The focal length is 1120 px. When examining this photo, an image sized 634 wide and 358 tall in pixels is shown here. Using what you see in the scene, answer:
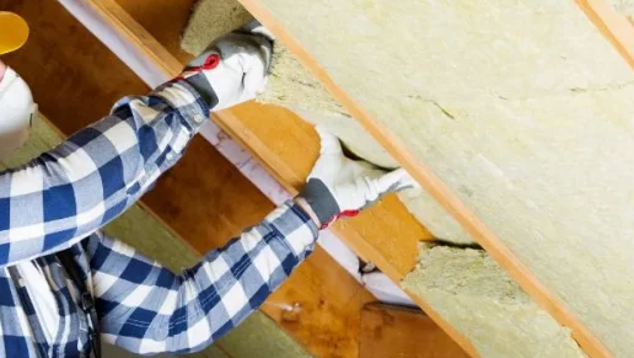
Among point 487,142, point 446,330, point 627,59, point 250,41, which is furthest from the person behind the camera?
point 446,330

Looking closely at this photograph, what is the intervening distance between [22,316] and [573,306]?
2.80 feet

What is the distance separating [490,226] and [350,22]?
0.46 m

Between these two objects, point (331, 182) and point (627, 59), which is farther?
point (331, 182)

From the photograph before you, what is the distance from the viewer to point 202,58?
1733mm

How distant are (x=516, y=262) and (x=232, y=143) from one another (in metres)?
0.93

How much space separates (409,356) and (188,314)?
2.39 feet

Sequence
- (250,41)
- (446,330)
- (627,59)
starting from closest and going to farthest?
(627,59)
(250,41)
(446,330)

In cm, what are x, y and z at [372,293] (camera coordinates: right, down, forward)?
(13, 27, 267)

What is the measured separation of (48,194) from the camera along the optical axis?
1531mm

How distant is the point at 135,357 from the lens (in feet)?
11.9

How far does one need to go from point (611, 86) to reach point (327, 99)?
710 mm

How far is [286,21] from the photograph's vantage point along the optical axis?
157 centimetres

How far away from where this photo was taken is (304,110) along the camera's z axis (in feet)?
6.37

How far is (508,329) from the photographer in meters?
1.99

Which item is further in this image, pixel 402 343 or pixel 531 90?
pixel 402 343

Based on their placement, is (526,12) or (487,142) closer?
(526,12)

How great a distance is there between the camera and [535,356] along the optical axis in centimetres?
201

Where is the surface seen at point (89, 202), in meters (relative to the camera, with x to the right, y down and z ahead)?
(-0.31, 0.03, 1.56)

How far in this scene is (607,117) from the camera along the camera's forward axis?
1250mm

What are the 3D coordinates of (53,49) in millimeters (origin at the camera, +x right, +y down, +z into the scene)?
(-546, -267, 2376)

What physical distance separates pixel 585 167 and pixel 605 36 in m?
0.28

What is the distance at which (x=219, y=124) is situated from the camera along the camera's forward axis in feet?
7.25
